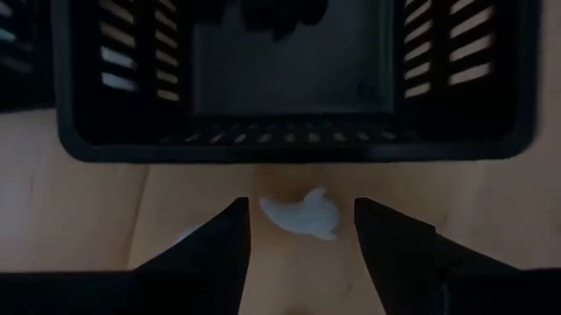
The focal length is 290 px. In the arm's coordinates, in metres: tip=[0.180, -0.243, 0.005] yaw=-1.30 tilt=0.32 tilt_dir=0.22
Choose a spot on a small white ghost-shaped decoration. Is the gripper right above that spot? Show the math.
Small white ghost-shaped decoration: at (308, 217)
Where the gripper would land: (305, 203)
Gap right in the image ≈ 0.001 m
Gap up in the image ≈ -0.007 m
Image right, in the arm's axes = (cos(yaw), sin(yaw)) = (cos(-1.30), sin(-1.30)) = (0.267, -0.964)
Image up, in the arm's axes = (-sin(yaw), cos(yaw)) = (0.964, 0.267)
Move = gap right · image right + gap up · image up = 0.001 · (0.267, -0.964) + (-0.007) · (0.964, 0.267) = (-0.006, -0.003) m
New position = tip + move = (0.180, -0.243) + (-0.006, -0.003) = (0.174, -0.246) m
Distance to move = √((-0.006)² + (-0.003)²) = 0.007 m
Lined up (within 0.02 m)? 0.007 < 0.02, so yes
